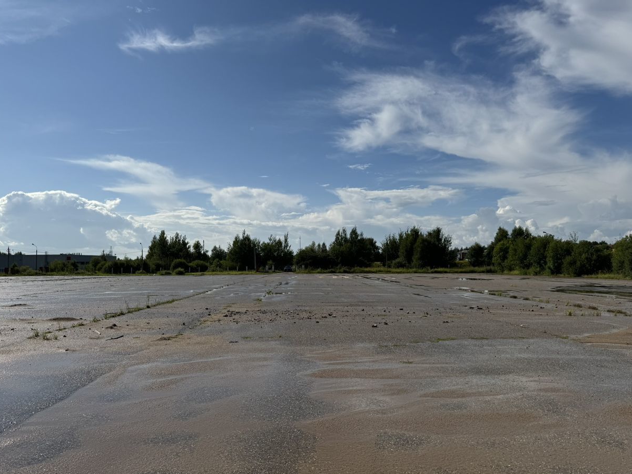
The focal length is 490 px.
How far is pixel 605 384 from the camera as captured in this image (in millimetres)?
5667

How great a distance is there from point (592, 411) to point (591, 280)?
44820 mm

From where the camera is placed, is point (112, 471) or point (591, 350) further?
point (591, 350)

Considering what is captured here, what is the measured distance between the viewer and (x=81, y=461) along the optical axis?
3542 millimetres

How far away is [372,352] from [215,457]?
4.37 m

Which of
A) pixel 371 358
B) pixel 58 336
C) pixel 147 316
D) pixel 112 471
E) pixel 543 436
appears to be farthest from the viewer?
pixel 147 316

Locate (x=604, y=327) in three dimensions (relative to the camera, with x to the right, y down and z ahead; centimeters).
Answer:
(622, 196, 1061)

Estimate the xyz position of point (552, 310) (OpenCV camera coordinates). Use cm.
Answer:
(699, 219, 1455)

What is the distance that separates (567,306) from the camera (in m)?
16.0

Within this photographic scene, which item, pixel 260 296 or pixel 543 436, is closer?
pixel 543 436

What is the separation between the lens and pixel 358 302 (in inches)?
700

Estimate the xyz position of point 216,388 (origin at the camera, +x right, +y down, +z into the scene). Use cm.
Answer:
(-113, 172, 558)

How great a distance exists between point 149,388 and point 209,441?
1.99 metres

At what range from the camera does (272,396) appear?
5.18 meters

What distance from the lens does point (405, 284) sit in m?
35.1

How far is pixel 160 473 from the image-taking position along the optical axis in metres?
3.34

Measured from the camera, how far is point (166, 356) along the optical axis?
746 cm

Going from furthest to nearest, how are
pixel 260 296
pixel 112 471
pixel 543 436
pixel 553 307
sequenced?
pixel 260 296, pixel 553 307, pixel 543 436, pixel 112 471

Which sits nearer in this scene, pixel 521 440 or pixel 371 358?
pixel 521 440

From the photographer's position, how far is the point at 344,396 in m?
5.16

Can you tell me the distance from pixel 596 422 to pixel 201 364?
15.8 feet

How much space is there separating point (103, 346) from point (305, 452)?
5868mm

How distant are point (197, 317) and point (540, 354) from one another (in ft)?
26.6
